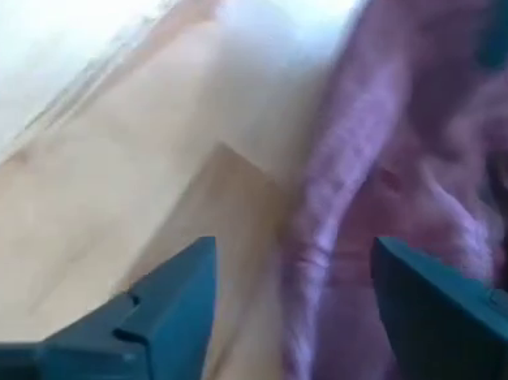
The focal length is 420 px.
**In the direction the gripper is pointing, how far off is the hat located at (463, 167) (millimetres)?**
71 mm

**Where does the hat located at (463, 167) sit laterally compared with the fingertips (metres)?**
right by 0.072 m

